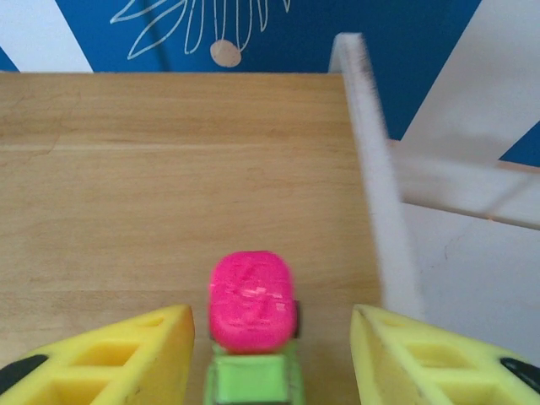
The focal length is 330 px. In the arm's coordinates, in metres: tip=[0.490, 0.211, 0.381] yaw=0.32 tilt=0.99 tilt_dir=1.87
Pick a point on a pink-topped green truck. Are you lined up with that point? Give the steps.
Pink-topped green truck: at (251, 299)
Where the gripper would land if lowered straight down: (273, 321)
Offset right in the image: about -0.007 m
Offset up in the image: about 0.005 m
Image right, in the arm's axes = (cos(yaw), sin(yaw)) = (cos(0.32), sin(0.32)) = (0.949, 0.315)
Image up, in the arm's axes = (-sin(yaw), cos(yaw)) = (-0.315, 0.949)
Move = offset right * image right + offset up * image up = -0.007 * (0.949, 0.315) + 0.005 * (-0.315, 0.949) = (-0.008, 0.003) m
Target = tip + move = (0.490, 0.211) + (-0.008, 0.003) = (0.482, 0.214) m
Distance to move = sqrt((-0.008)^2 + 0.003^2) = 0.009 m
Lined up (within 0.02 m)? 0.009 < 0.02, so yes
